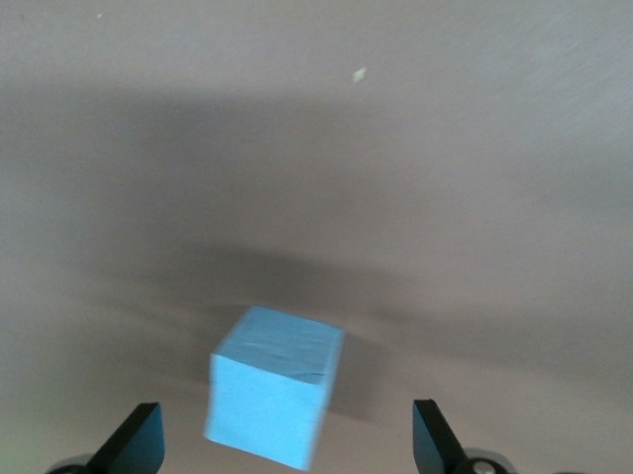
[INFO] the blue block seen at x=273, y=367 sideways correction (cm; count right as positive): -1.0
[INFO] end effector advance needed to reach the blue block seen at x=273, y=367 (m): 0.048
